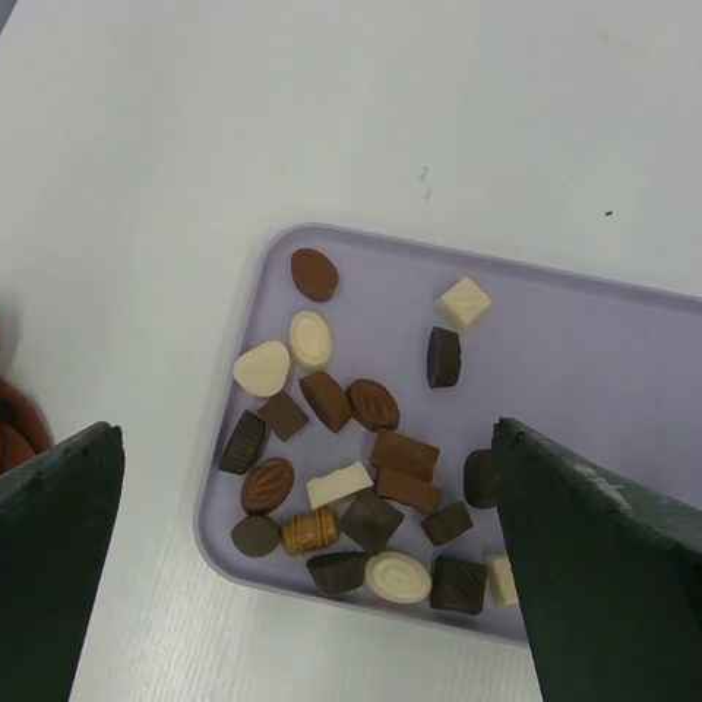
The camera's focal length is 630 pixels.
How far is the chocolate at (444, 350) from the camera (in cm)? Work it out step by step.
True size ≈ 3.3 cm
Opposite edges: (444, 329), (444, 386)
Size in the image = 386 − 329 = 57 px
Distance from the camera = focal length × true size ÷ size in the image = 630 × 3.3 ÷ 57 = 36.5 cm
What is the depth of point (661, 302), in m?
0.398
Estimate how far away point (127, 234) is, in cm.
41.2
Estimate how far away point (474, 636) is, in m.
0.332
